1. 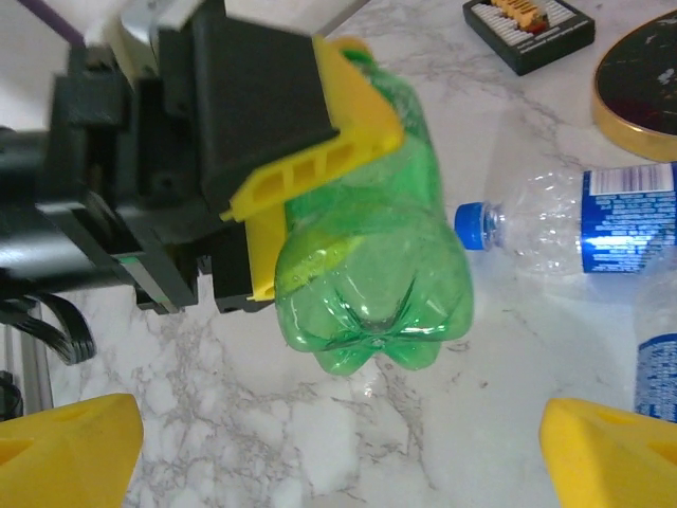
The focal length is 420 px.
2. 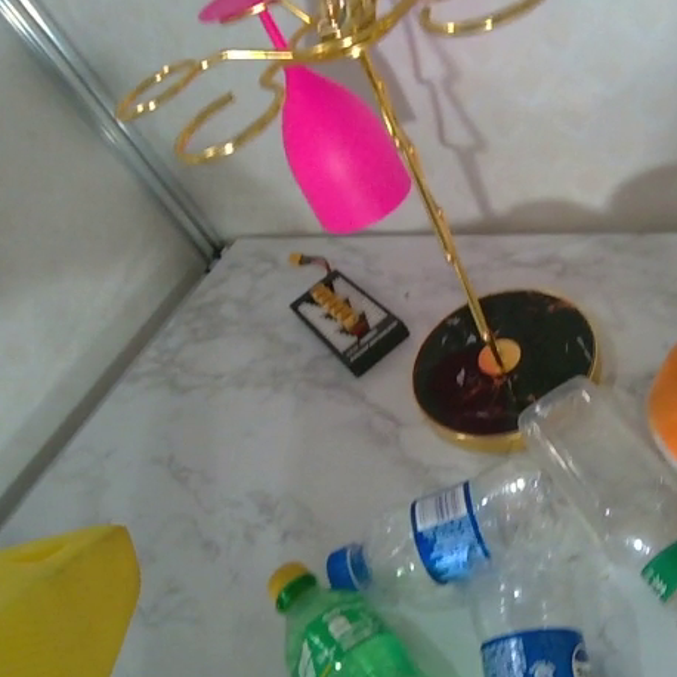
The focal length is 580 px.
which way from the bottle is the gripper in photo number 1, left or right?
left

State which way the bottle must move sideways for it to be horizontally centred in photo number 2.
left

